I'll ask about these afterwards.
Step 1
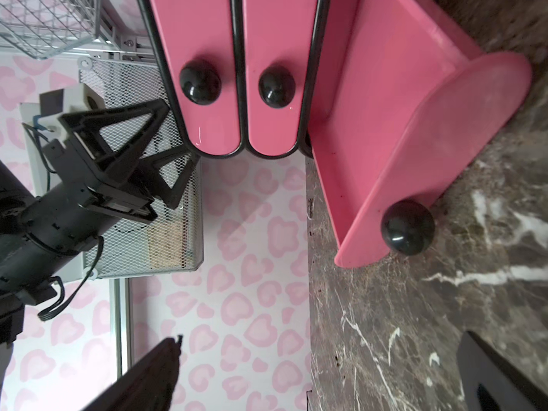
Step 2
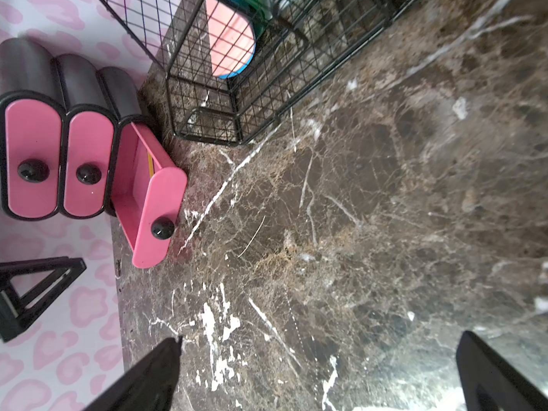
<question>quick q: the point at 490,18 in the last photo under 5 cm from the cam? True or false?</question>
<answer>False.</answer>
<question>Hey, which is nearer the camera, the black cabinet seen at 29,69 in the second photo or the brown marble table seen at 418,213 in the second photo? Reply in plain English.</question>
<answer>Between the black cabinet seen at 29,69 in the second photo and the brown marble table seen at 418,213 in the second photo, the one that comes first in depth is the brown marble table.</answer>
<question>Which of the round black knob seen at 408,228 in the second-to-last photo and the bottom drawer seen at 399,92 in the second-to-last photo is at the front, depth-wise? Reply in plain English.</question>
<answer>Comparing the round black knob seen at 408,228 in the second-to-last photo with the bottom drawer seen at 399,92 in the second-to-last photo, the nearer to the camera is the round black knob.</answer>
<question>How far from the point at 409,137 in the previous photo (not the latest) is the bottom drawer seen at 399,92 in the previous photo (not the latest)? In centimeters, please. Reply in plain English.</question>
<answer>As the crow flies, the bottom drawer seen at 399,92 in the previous photo (not the latest) to the point at 409,137 in the previous photo (not the latest) is 8.8 cm.</answer>
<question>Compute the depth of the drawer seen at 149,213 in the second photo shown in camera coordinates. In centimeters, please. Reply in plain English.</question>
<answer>The drawer seen at 149,213 in the second photo shown appears at a camera distance of 39.4 cm.</answer>
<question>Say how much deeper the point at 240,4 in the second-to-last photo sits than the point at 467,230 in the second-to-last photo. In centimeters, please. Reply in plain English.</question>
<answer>How much farther the point at 240,4 in the second-to-last photo is than the point at 467,230 in the second-to-last photo from the camera: 4.6 cm.</answer>
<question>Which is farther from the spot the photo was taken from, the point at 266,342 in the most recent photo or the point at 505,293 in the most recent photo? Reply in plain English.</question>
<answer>Of the two, the point at 266,342 in the most recent photo and the point at 505,293 in the most recent photo, the farther is the point at 266,342 in the most recent photo.</answer>
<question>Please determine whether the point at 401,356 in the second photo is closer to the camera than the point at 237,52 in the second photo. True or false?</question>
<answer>True.</answer>
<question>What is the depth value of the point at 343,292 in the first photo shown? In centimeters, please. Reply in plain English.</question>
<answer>The point at 343,292 in the first photo shown appears at a camera distance of 34.6 cm.</answer>
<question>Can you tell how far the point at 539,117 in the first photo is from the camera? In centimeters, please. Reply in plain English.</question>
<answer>Measured from the camera, the point at 539,117 in the first photo is 9.3 cm away.</answer>
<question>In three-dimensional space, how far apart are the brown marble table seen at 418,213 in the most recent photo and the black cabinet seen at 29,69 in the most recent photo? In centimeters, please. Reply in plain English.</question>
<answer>The 3D distance between the brown marble table seen at 418,213 in the most recent photo and the black cabinet seen at 29,69 in the most recent photo comes to 52.1 cm.</answer>
